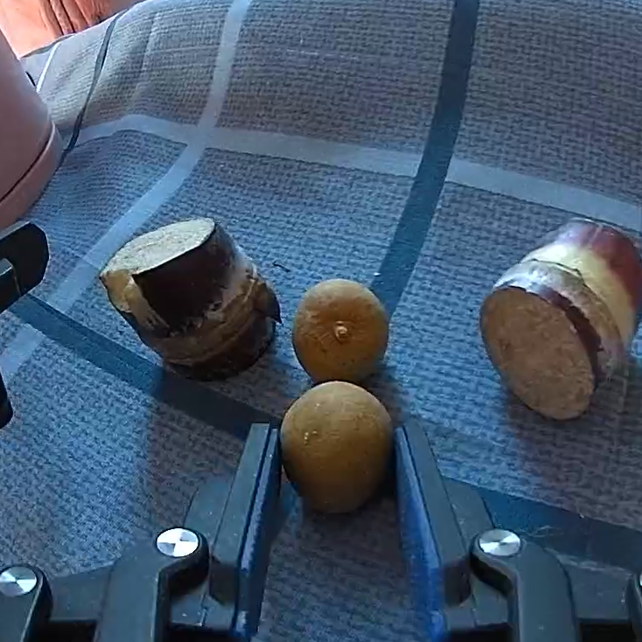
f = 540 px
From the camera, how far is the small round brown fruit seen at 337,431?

112 mm

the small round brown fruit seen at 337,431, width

24 mm

